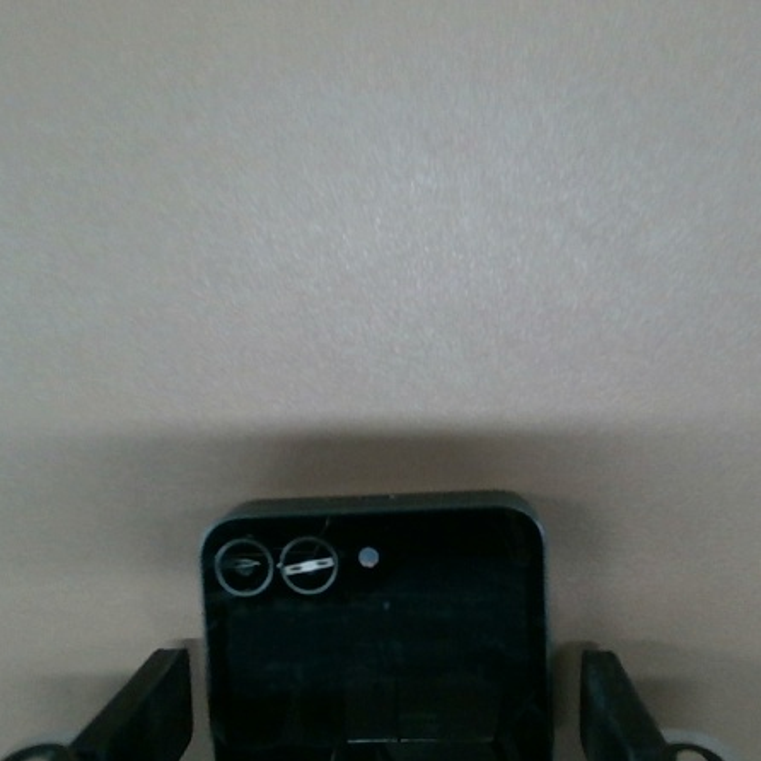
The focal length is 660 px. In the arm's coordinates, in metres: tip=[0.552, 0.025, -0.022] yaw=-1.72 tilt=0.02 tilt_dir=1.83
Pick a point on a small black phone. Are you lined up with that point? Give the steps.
Small black phone: at (376, 656)
Going straight down, the gripper lands at: (386, 666)
Gap right in the image ≈ 0.000 m
Gap up in the image ≈ 0.017 m
Image right, in the arm's axes = (cos(yaw), sin(yaw)) = (cos(-1.72), sin(-1.72)) = (-0.149, -0.989)
Image up, in the arm's axes = (-sin(yaw), cos(yaw)) = (0.989, -0.149)
Move = gap right * image right + gap up * image up = 0.000 * (-0.149, -0.989) + 0.017 * (0.989, -0.149) = (0.017, -0.003) m
Target = tip + move = (0.552, 0.025) + (0.017, -0.003) = (0.569, 0.022) m
Distance to move = sqrt(0.017^2 + (-0.003)^2) = 0.017 m
Lined up (within 0.02 m)? 0.017 < 0.02, so yes
